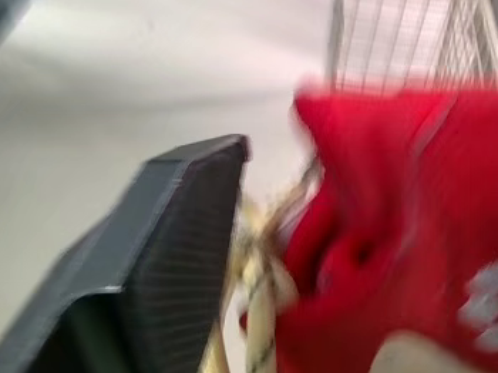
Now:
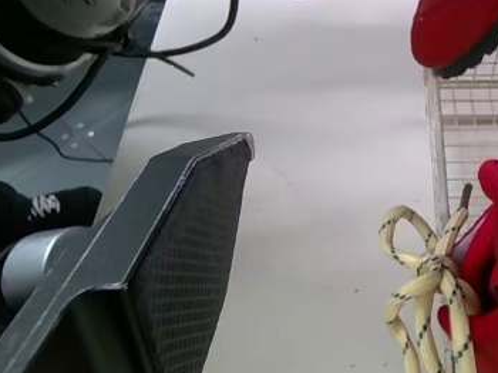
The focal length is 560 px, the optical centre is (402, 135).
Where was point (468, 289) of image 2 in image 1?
[286, 277]
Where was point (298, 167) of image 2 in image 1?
hidden
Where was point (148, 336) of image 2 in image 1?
on the gripper
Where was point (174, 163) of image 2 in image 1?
on the gripper
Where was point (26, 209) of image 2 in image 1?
out of view
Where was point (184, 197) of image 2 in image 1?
on the gripper
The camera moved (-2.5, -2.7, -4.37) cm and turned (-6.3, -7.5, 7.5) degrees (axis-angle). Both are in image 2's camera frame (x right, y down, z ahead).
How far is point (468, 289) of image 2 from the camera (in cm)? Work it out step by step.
Match in image 1: (286, 277)
Lens distortion: small
Without the rotation = (286, 277) rotated by (6.3, 7.5, -7.5) degrees = (377, 220)
Shift in x = 377 - 468 = -91 px
Pixels from centre = 377 - 402 = -25 px
Depth = (focal length * move right - pixels from centre * move ahead) / shift = (560 * (-2.5) - (-25) * (-4.37)) / (-91) = (-1400 - 109.25) / (-91) = -1509.25 / (-91) = 16.6 cm
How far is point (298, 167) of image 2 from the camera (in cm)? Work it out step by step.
Match in image 1: hidden, so can't triangulate
Depth by eye ~ 36.0 cm
